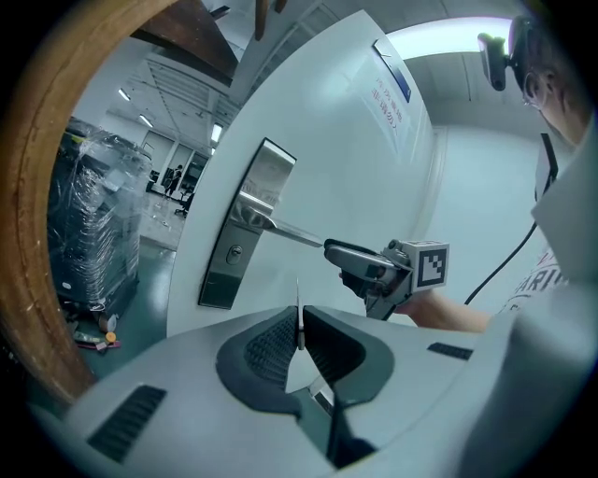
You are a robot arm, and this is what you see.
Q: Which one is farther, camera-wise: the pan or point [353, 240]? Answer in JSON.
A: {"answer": null}
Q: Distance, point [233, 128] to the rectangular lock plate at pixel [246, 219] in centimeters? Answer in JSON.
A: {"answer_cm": 15.5}
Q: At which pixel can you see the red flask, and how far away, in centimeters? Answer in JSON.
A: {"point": null, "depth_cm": null}
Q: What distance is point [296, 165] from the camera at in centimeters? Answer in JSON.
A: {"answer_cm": 25.6}
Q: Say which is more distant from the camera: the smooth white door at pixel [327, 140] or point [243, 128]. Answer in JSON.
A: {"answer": "smooth white door at pixel [327, 140]"}
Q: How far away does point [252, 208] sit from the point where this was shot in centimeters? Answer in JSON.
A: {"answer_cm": 23.1}
